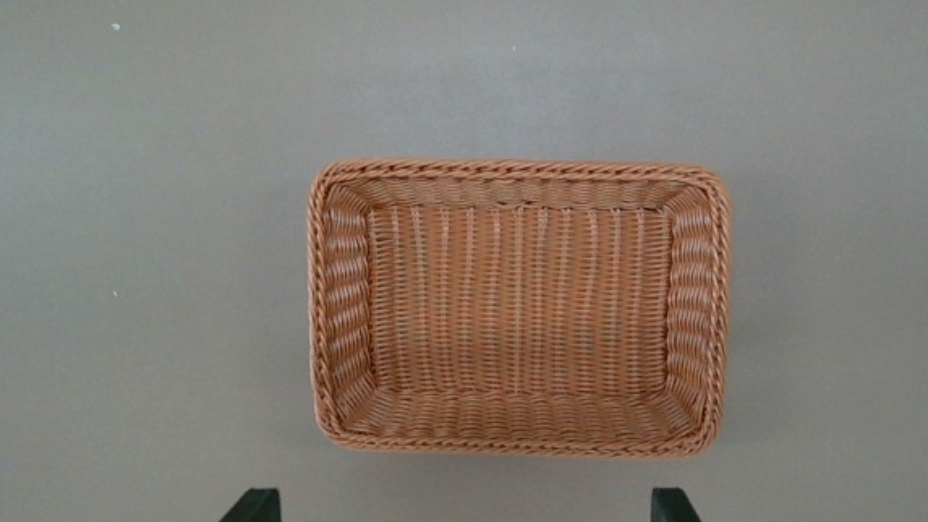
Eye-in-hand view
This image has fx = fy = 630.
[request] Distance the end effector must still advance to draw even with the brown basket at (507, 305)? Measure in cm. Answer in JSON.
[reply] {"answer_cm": 41.3}
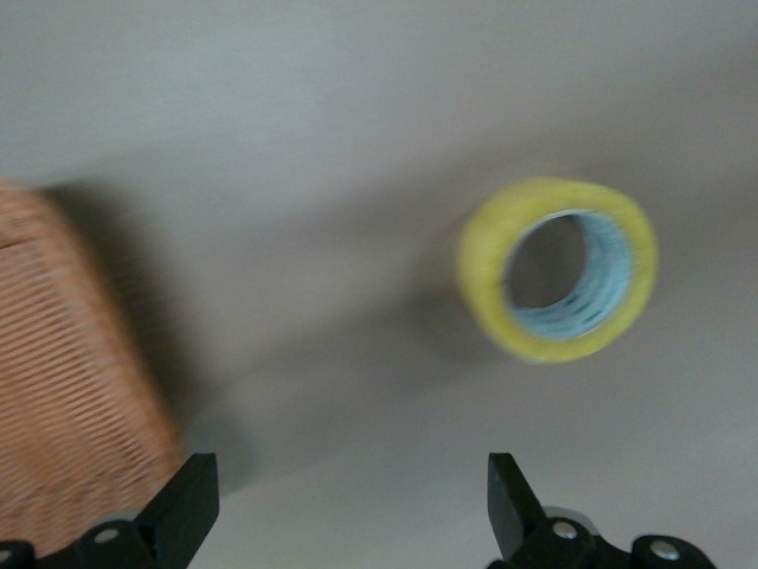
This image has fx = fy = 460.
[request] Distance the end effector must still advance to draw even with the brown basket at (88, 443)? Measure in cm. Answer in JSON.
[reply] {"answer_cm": 15.5}
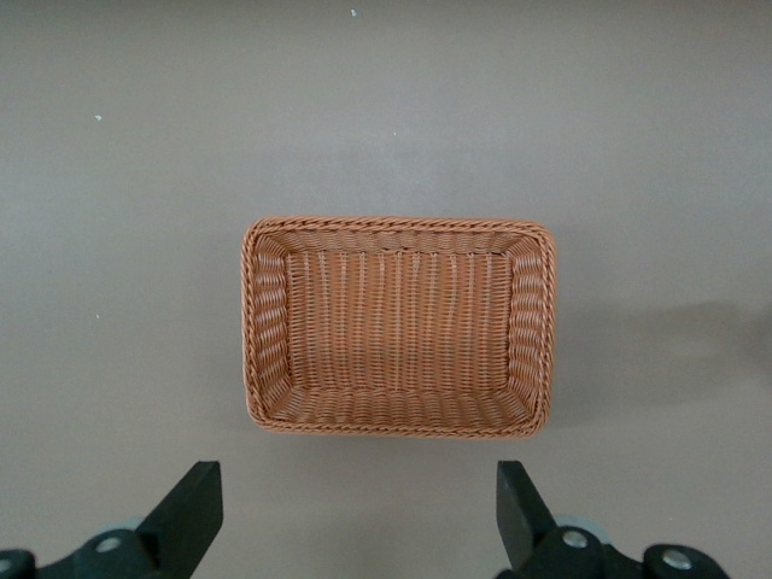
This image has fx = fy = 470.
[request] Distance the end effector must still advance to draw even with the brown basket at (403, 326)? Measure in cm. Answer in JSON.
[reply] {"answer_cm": 41.2}
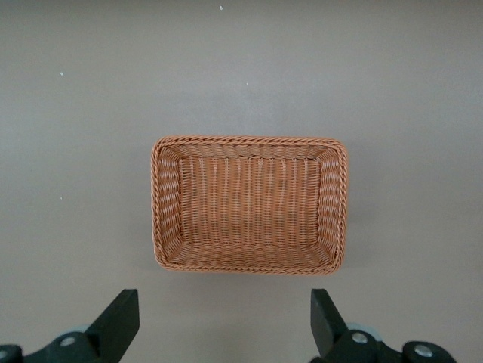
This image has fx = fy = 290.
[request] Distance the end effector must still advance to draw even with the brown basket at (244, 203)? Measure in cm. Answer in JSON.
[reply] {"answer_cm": 41.3}
